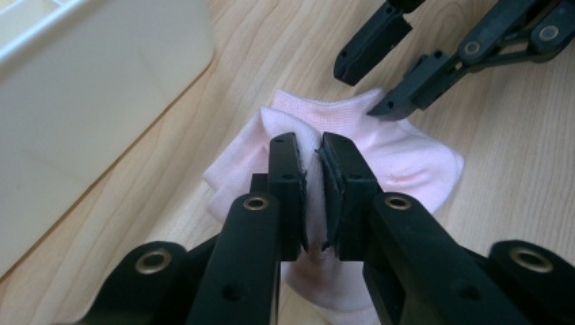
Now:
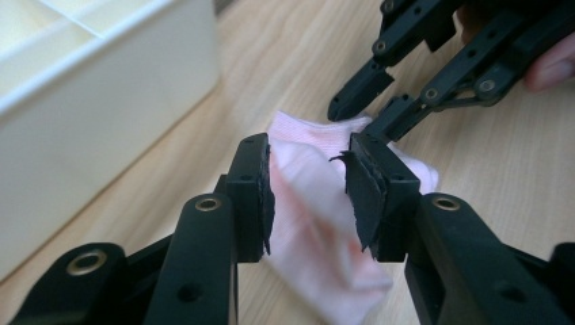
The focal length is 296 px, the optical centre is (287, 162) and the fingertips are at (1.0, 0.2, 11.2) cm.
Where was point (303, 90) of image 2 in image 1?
[307, 62]
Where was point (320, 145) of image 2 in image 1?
[328, 125]
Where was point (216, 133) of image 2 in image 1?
[213, 115]
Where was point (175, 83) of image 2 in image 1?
[162, 61]
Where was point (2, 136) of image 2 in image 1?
out of view
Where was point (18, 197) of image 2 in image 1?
out of view
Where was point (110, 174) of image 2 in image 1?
[101, 166]
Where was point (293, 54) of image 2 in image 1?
[294, 22]
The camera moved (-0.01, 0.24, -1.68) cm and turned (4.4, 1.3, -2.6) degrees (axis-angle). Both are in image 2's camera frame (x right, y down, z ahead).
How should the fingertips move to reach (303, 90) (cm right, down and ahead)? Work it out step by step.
Match in image 1: (307, 62)
Lens distortion: small
Corrected for the turn = (307, 62) rotated by (-4.4, -1.3, 2.6) degrees = (304, 88)
Disparity in y = 88 - 90 = -2 px, too small to triangulate
Depth by eye: about 20.5 cm
Right of the camera = (x - centre x) * depth / focal length = (303 - 287) * 20.5 / 296 = 1.1 cm
Down from the camera = (y - centre y) * depth / focal length = (90 - 162) * 20.5 / 296 = -5.0 cm
Offset = (right, down, depth) - fingertips = (1.1, -5.0, 20.5) - (1.0, 0.2, 11.2) = (0.1, -5.2, 9.3) cm
Would closing now pinch that exact spot? no
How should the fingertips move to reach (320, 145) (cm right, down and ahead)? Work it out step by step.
Match in image 1: (328, 125)
Lens distortion: small
Corrected for the turn = (328, 125) rotated by (-4.4, -1.3, 2.6) degrees = (322, 150)
Disparity in y = 150 - 145 = 5 px, too small to triangulate
Depth by eye: about 17.1 cm
Right of the camera = (x - centre x) * depth / focal length = (320 - 287) * 17.1 / 296 = 1.9 cm
Down from the camera = (y - centre y) * depth / focal length = (145 - 162) * 17.1 / 296 = -1.0 cm
Offset = (right, down, depth) - fingertips = (1.9, -1.0, 17.1) - (1.0, 0.2, 11.2) = (0.9, -1.2, 5.9) cm
Would closing now pinch that exact spot? no
